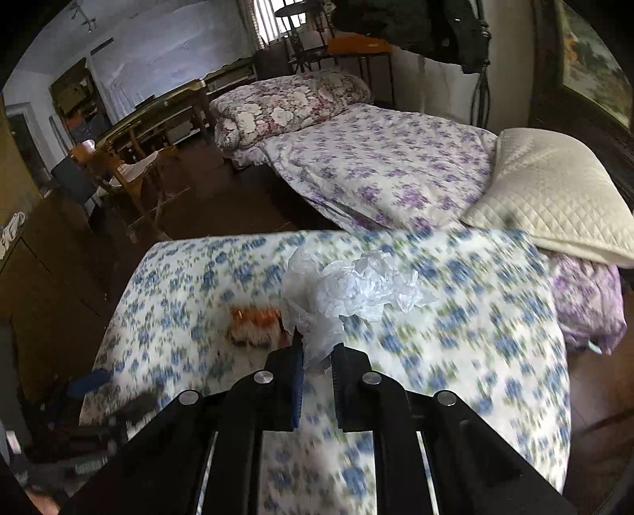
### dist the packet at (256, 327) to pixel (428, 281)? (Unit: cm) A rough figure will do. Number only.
14

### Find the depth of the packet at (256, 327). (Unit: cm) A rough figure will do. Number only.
17

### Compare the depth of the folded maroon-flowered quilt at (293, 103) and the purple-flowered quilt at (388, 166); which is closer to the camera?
purple-flowered quilt

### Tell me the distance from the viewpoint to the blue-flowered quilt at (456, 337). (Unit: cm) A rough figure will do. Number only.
15

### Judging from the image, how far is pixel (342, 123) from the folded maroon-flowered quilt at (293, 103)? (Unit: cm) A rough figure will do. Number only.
25

